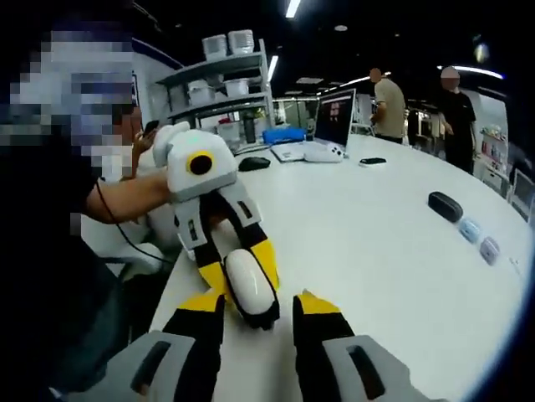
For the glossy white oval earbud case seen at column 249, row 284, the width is 26 millimetres.
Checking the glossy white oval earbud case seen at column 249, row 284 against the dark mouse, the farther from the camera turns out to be the dark mouse.
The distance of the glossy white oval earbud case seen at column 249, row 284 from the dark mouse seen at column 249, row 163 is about 449 millimetres.
